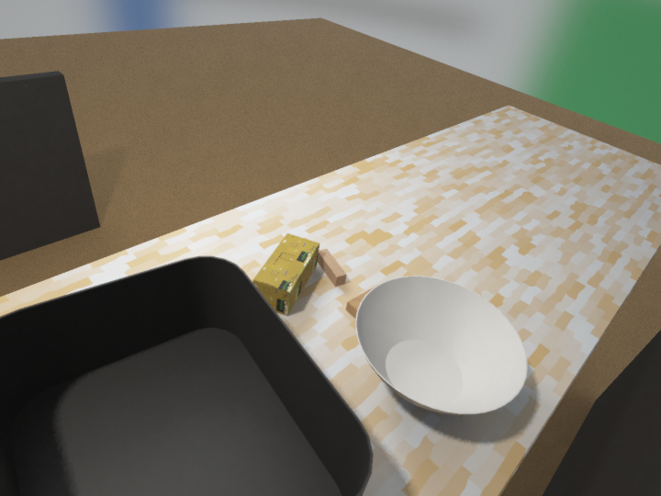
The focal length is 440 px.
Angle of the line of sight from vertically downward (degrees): 52
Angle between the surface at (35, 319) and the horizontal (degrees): 90
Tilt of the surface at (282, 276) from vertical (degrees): 90
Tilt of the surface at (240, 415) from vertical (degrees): 90
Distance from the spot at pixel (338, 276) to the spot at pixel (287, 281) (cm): 9.3
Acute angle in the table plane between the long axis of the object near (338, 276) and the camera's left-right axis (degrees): 62
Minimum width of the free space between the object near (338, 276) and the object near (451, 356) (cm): 9.8
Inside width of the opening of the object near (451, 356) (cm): 19.8
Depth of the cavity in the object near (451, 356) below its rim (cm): 7.1
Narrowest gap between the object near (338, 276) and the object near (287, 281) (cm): 0.6
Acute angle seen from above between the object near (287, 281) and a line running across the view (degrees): 71
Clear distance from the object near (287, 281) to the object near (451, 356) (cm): 9.9
